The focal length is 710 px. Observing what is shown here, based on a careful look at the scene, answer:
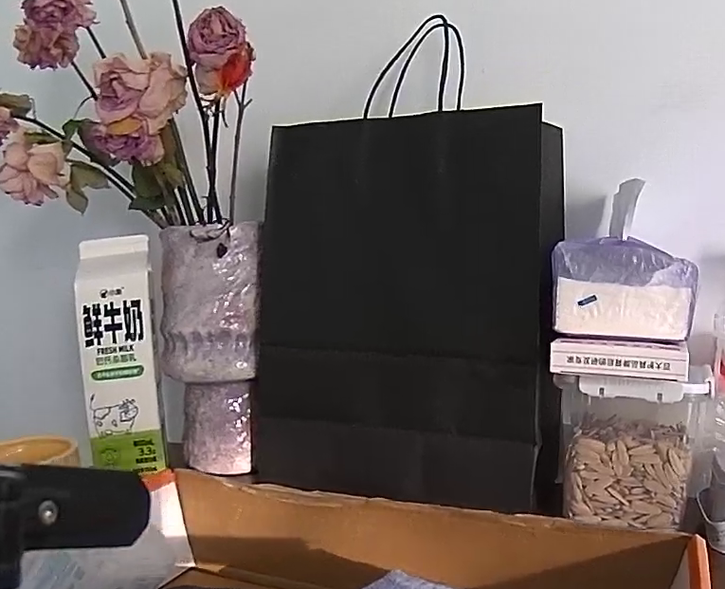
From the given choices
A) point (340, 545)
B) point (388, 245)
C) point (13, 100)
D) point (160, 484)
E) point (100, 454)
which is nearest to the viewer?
point (340, 545)

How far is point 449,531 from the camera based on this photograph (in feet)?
1.194

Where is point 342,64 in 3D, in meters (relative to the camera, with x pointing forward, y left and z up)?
(0.705, 0.024, 0.241)

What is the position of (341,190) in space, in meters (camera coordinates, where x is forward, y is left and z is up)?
(0.602, 0.019, 0.090)

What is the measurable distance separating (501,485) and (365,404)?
0.133 m

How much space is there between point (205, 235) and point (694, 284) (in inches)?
16.27

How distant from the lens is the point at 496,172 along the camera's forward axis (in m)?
0.534

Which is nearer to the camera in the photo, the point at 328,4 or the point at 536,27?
the point at 536,27

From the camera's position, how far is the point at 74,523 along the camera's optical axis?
15.1 centimetres

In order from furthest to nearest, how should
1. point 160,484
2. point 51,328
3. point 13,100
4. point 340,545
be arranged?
point 51,328
point 13,100
point 160,484
point 340,545

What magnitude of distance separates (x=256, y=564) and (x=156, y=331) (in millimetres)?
313

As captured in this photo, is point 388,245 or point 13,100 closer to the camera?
point 388,245

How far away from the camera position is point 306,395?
0.614 metres

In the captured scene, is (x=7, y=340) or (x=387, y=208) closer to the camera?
(x=387, y=208)

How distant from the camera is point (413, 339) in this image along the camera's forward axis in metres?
0.568

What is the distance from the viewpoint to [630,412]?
484 mm

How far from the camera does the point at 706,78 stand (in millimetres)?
560

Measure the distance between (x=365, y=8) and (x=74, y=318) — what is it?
1.738 ft

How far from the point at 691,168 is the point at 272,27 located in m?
0.455

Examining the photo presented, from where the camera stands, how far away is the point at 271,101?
74.0 centimetres

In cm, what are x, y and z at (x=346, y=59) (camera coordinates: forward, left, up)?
(70.3, 2.1, 24.5)

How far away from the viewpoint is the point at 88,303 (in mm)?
629

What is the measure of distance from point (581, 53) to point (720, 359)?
0.304m
